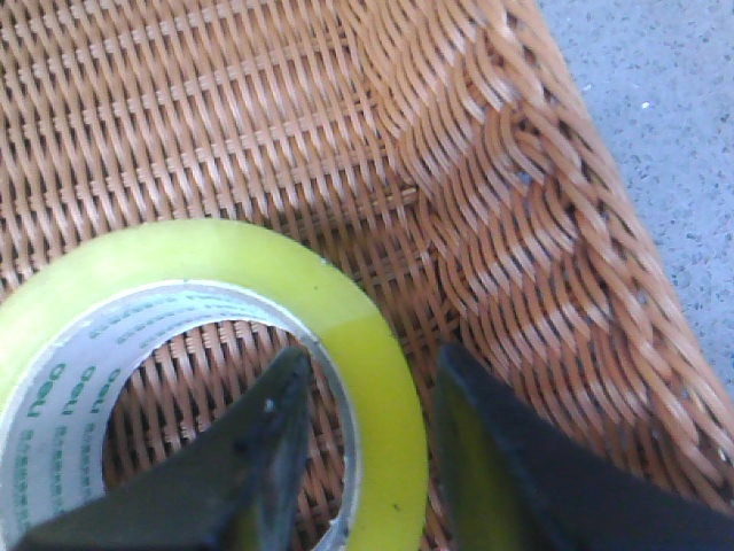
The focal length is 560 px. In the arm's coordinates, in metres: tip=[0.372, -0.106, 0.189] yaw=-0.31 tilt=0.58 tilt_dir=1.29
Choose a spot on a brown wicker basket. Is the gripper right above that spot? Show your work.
Brown wicker basket: pixel (414, 138)
Going straight down, the gripper lands at: (365, 411)
Gap right in the image ~ 0.014 m
Gap up in the image ~ 0.085 m
Image right, in the arm's axes = (cos(yaw), sin(yaw)) = (cos(-0.31), sin(-0.31)) = (0.952, -0.305)
Image up, in the arm's axes = (-sin(yaw), cos(yaw)) = (0.305, 0.952)
Move = gap right * image right + gap up * image up = 0.014 * (0.952, -0.305) + 0.085 * (0.305, 0.952) = (0.039, 0.077) m
Goal = tip + move = (0.372, -0.106) + (0.039, 0.077) = (0.411, -0.029) m
Distance to move = sqrt(0.039**2 + 0.077**2) = 0.086 m
Lined up (within 0.02 m)? 0.086 >= 0.02, so no
